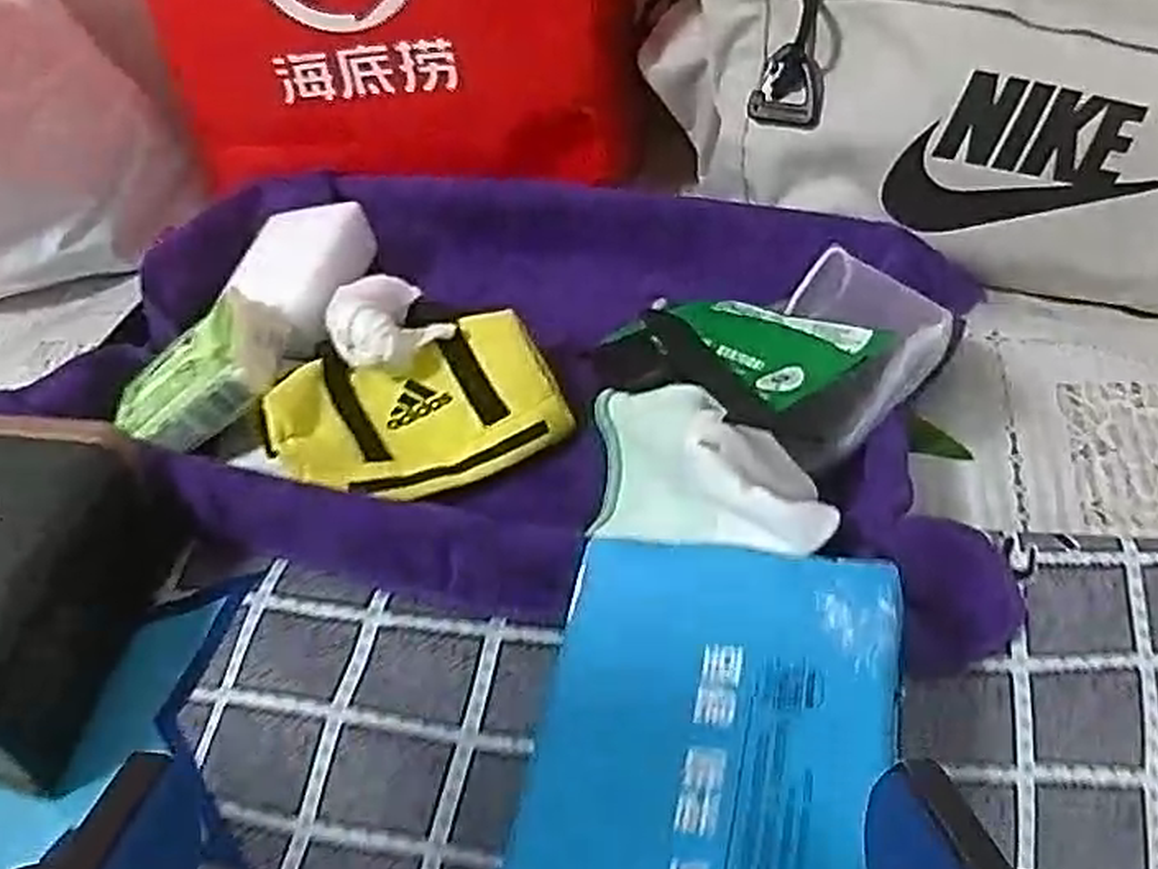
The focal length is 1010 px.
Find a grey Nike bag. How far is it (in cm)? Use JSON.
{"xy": [1109, 97], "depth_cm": 35.5}
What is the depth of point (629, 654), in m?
0.250
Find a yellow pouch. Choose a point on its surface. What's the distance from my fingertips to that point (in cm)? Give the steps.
Where the fingertips would meet: at (542, 779), depth ≈ 12.9 cm
Yellow pouch: at (434, 424), depth ≈ 37.6 cm
Forward = object depth - fingertip depth = 37.6 - 12.9 = 24.7 cm
Right of the fingertips ≈ -3.8 cm
Down from the fingertips ≈ -6.5 cm
Straight-line distance = √(forward² + right² + down²) = √(24.7² + (-3.8)² + (-6.5)²) = 25.8 cm
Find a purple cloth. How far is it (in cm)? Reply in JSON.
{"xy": [580, 260], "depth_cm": 45.8}
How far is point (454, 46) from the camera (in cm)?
43.6
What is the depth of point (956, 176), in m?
0.389
